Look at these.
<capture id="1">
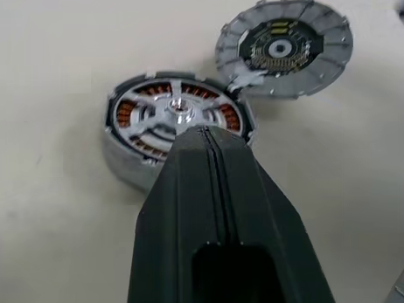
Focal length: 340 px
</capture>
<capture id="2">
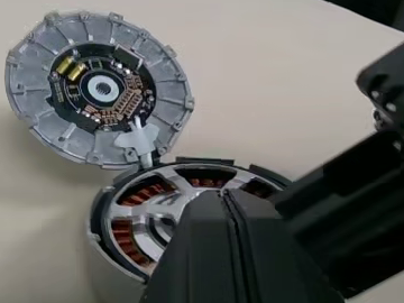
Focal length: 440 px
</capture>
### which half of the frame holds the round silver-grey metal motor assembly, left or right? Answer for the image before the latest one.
right

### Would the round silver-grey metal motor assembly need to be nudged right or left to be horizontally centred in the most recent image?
right

